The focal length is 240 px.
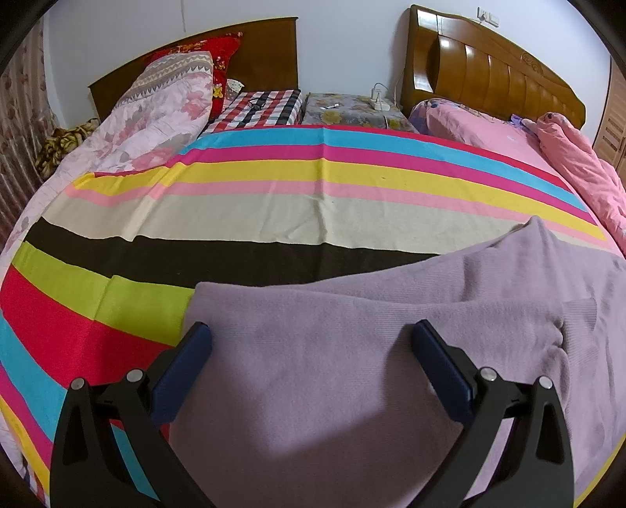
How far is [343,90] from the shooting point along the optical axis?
1141 mm

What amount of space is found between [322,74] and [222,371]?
1.454 m

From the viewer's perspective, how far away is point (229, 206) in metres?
0.204

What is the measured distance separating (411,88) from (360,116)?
1.431 ft

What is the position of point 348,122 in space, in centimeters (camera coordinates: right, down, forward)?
(16.2, -60.3, 94.5)

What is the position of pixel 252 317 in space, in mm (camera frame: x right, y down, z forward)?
(-30, 31, 119)

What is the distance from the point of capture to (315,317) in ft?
0.388

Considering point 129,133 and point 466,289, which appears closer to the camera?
point 466,289

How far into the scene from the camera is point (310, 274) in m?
0.157

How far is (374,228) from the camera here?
0.184 meters

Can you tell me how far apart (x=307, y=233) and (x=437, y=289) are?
3.96 inches

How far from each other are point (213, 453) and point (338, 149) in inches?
12.12

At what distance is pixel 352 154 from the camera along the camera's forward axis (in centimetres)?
26.6

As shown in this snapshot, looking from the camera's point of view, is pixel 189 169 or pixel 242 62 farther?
pixel 242 62

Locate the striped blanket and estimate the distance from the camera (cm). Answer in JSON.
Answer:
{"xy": [273, 187], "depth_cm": 22.0}

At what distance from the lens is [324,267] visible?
0.527ft

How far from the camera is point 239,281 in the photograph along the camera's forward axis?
0.153m

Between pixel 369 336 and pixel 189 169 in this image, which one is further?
pixel 189 169
